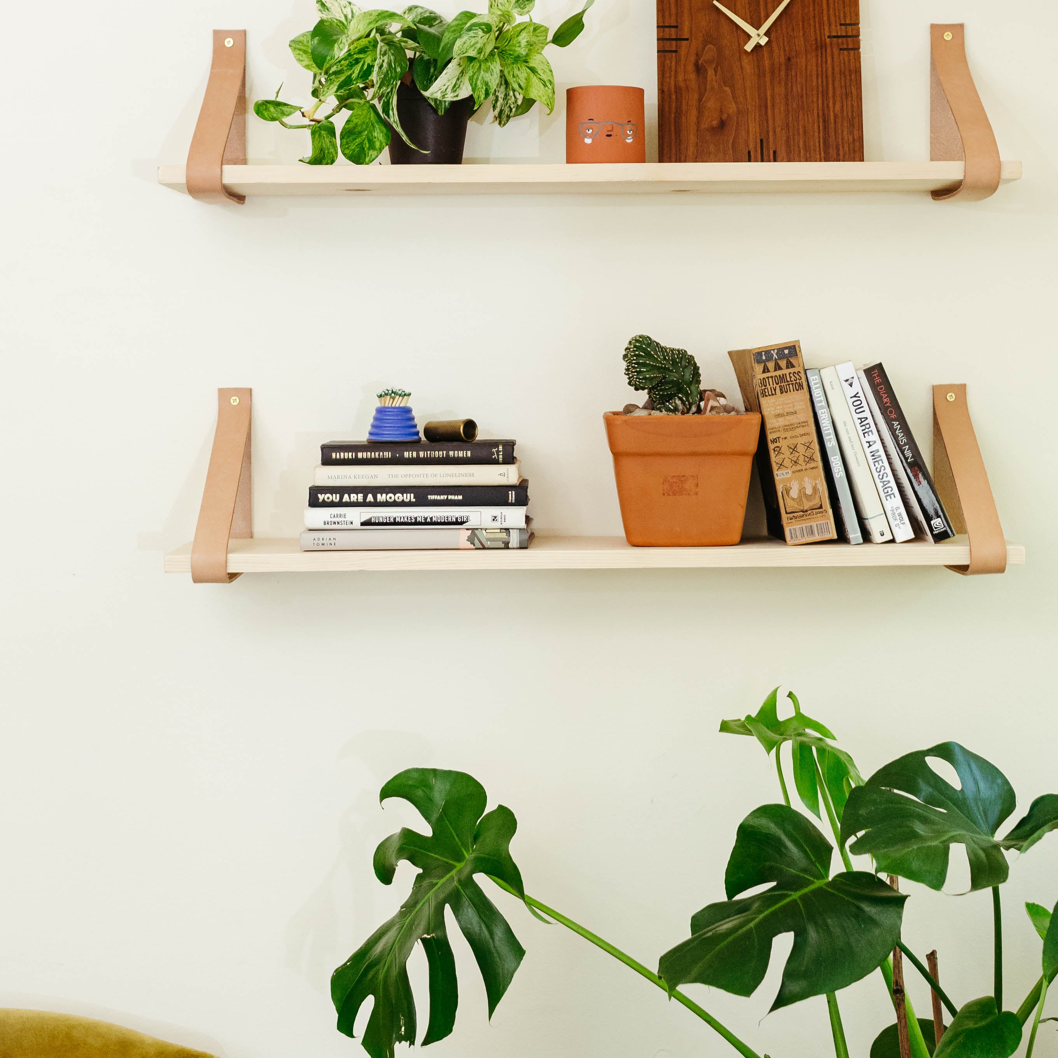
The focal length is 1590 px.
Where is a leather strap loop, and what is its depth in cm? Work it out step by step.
Position in the image: (224, 489)
Edges: (210, 581), (240, 386)
Size in pixels = sqrt((240 - 210)^2 + (581 - 386)^2) = 197 px
Actual size: about 21.9 cm
Distance from the camera = focal length * actual size / size in pixels = 1590 * 21.9 / 197 = 176.8 cm
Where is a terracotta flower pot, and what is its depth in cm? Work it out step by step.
Position in the image: (682, 476)
Edges: (613, 467), (748, 483)
Size in pixels = sqrt((748 - 613)^2 + (483 - 467)^2) = 136 px
Actual size: about 14.3 cm
Distance from the camera = focal length * actual size / size in pixels = 1590 * 14.3 / 136 = 167.2 cm
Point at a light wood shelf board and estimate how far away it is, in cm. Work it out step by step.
Position in the image: (576, 183)
Edges: (157, 176), (1016, 176)
Size in pixels = 1016 - 157 = 859 px
Actual size: about 91.9 cm
Distance from the camera = focal length * actual size / size in pixels = 1590 * 91.9 / 859 = 170.1 cm
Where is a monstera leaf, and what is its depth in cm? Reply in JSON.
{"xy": [427, 906], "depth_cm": 151.7}
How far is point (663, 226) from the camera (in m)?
1.83
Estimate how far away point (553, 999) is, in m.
1.80
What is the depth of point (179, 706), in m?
1.82
